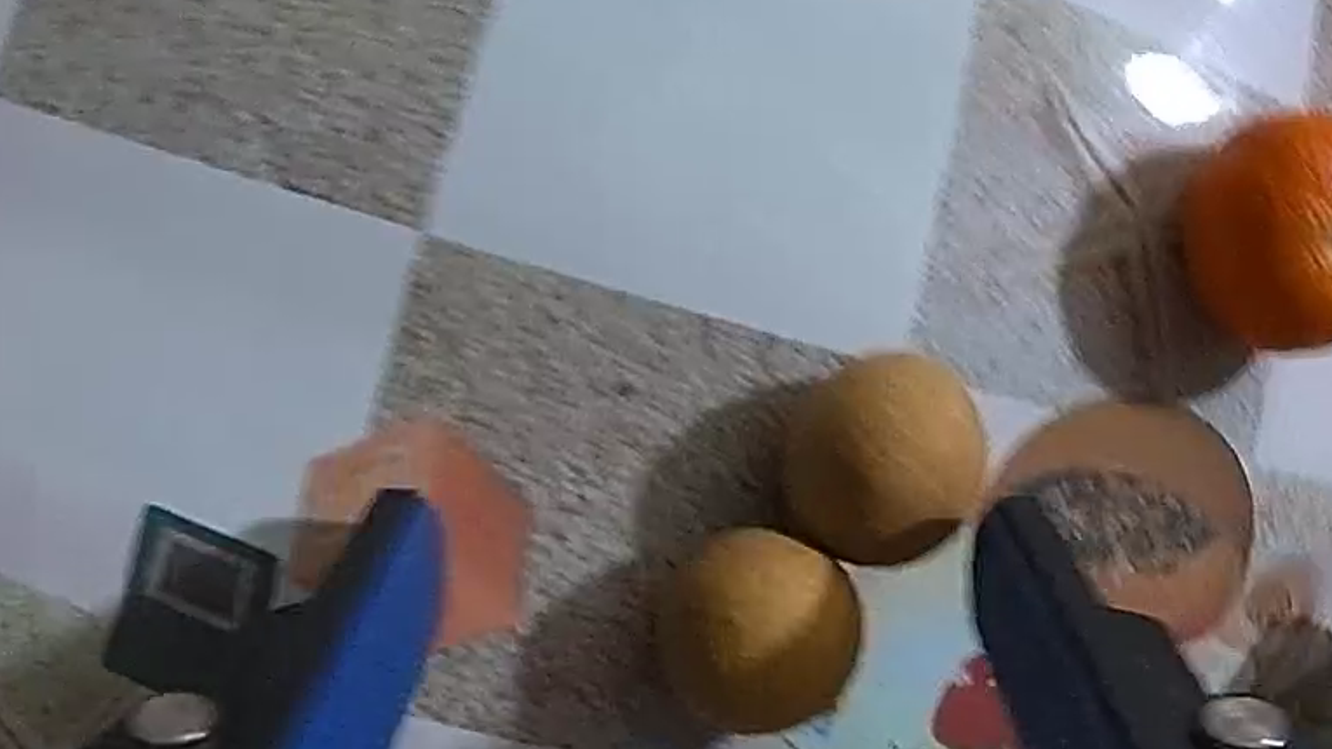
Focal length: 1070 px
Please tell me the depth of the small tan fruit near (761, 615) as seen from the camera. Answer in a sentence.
The depth of the small tan fruit near (761, 615) is 11.5 cm.
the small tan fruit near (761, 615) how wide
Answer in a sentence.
The width of the small tan fruit near (761, 615) is 2.4 cm.
